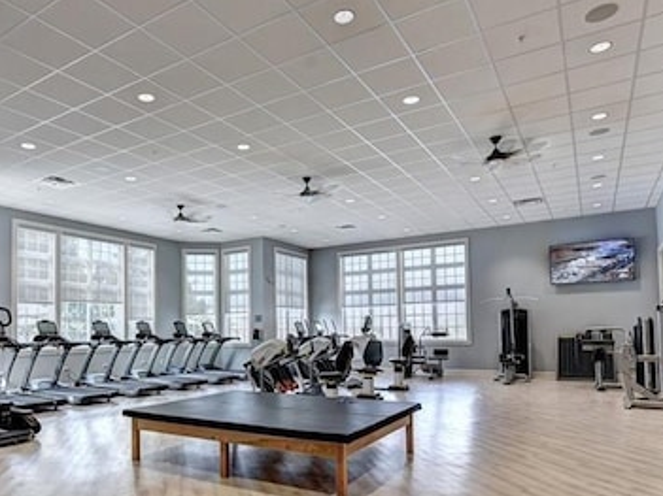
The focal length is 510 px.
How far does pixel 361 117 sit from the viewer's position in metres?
5.97

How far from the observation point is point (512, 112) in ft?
20.0

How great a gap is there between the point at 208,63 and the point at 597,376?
919cm

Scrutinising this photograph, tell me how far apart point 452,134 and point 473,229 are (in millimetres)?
6986

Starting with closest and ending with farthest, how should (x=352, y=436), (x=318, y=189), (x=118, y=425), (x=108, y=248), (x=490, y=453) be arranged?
(x=352, y=436) < (x=490, y=453) < (x=118, y=425) < (x=318, y=189) < (x=108, y=248)

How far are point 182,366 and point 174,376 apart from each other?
121 centimetres

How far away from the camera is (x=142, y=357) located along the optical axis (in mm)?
11385

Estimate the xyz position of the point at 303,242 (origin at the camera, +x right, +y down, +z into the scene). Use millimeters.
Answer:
(-870, -91, 14138)

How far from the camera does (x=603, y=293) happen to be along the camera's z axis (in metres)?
12.0

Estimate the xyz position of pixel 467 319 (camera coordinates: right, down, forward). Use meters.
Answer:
(3.29, 1.87, 13.13)

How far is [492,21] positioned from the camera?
4332mm

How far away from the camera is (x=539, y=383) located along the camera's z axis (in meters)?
11.0

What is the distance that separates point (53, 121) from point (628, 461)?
6.63m

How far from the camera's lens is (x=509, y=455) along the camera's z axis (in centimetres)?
475

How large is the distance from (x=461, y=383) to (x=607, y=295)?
379cm

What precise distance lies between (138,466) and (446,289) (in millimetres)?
10529

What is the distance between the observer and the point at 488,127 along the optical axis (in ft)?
21.3

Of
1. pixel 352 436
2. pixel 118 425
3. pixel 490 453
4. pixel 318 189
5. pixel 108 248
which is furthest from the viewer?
pixel 108 248

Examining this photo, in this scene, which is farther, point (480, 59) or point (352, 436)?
point (480, 59)

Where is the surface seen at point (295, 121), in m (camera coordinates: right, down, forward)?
(-0.45, -1.39, 5.96)

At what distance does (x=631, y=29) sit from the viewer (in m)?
4.60

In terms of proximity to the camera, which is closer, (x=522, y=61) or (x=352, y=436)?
(x=352, y=436)

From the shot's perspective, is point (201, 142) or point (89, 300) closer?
point (201, 142)
